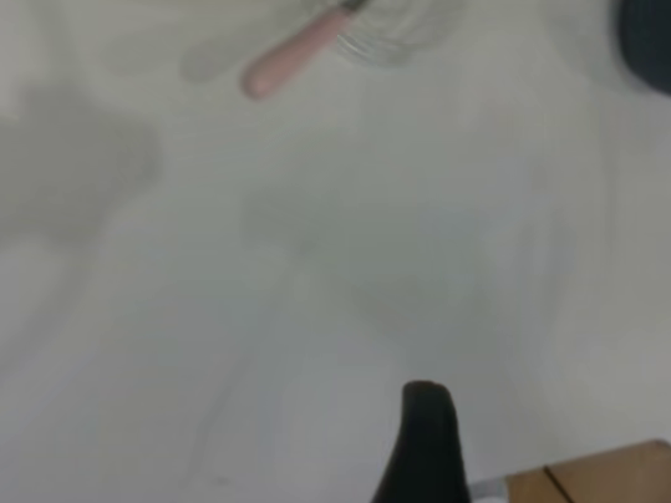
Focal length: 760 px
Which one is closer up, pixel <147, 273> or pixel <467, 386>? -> Pixel <147, 273>.
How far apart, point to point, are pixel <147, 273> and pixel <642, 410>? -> 0.377 meters.
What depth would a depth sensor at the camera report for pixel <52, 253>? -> 0.304 meters.
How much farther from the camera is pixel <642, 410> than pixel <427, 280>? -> 0.129 meters.
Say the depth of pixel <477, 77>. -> 0.389 meters.
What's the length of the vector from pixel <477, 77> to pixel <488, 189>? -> 0.061 meters.
